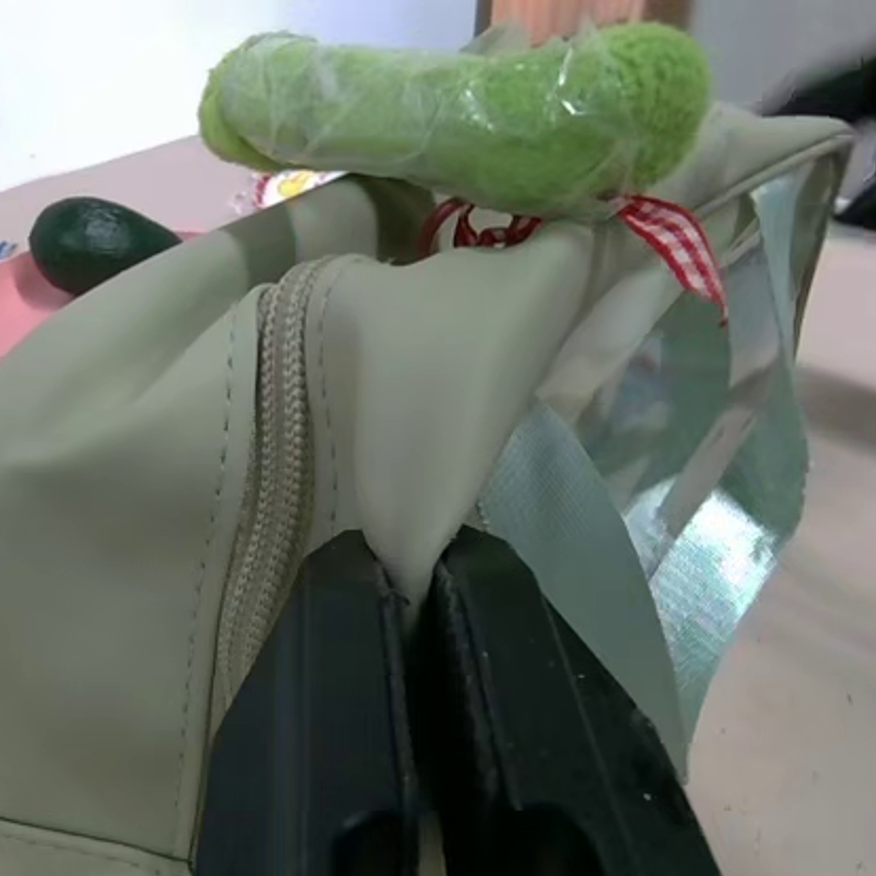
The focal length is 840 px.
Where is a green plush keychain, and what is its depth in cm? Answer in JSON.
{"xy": [568, 125], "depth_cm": 10.8}
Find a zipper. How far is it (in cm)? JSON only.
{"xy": [277, 497], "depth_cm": 10.7}
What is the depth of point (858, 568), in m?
0.295
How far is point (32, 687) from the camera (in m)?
0.119
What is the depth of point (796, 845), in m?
0.210
